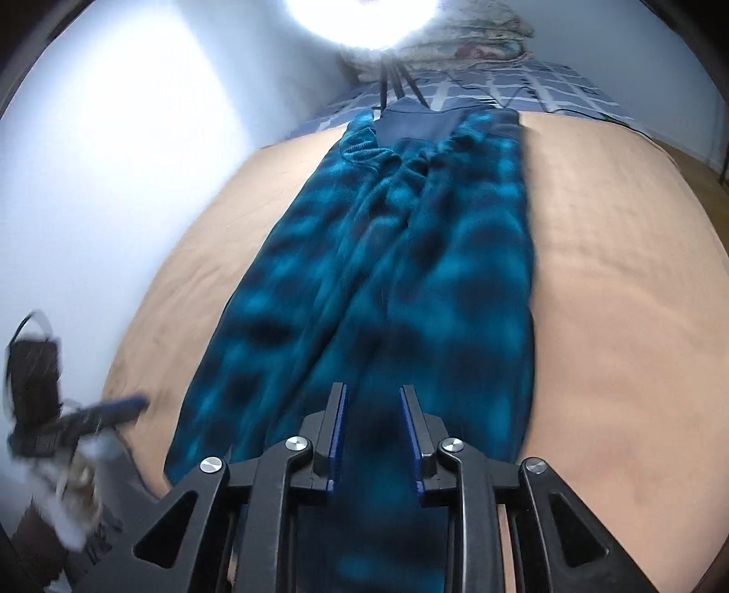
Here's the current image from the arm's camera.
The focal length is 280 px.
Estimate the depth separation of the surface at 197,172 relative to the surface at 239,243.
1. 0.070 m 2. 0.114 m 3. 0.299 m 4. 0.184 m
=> 2
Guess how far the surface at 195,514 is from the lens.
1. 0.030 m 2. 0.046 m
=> 2
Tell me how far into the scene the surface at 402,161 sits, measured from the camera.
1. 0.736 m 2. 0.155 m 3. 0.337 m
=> 3
